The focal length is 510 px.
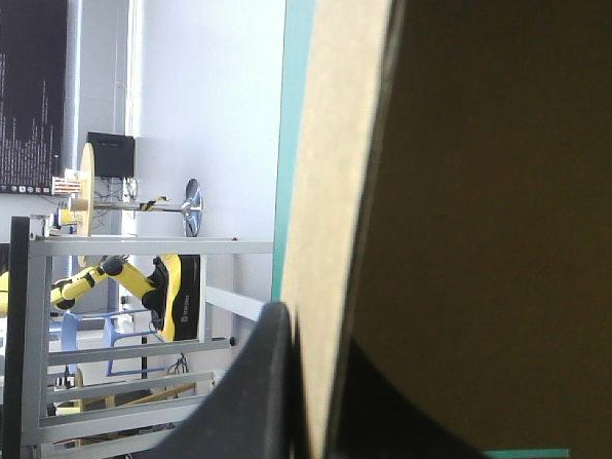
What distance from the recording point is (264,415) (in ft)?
0.241

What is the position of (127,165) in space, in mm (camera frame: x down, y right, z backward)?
(-642, -1792, -5055)

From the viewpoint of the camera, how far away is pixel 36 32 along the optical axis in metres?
4.616

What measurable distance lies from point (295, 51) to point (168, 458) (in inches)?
19.56

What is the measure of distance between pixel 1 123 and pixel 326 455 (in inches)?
212.66

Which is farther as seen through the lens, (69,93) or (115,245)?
(69,93)

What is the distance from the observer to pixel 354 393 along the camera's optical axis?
0.261ft

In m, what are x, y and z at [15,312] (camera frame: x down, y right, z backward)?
(0.233, -0.815, -1.432)

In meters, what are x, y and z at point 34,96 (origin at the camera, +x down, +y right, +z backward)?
(-1.251, -2.538, -4.676)

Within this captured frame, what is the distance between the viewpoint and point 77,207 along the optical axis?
131.20 inches

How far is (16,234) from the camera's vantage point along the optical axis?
143.2 cm

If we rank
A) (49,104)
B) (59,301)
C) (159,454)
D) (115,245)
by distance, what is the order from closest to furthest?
(159,454)
(115,245)
(59,301)
(49,104)

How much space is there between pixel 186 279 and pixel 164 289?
1.064ft

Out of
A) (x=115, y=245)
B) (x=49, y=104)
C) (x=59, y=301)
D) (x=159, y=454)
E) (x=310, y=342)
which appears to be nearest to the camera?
(x=159, y=454)

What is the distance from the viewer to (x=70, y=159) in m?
4.872

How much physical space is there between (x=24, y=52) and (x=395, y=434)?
5.480 m

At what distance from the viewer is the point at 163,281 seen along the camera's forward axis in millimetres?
3534

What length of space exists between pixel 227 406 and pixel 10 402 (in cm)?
163.1

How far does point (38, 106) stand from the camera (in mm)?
4701

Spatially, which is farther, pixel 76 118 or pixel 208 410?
pixel 76 118

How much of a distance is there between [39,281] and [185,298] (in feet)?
5.833

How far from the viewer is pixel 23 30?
4.566 m

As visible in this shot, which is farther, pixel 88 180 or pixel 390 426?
pixel 88 180
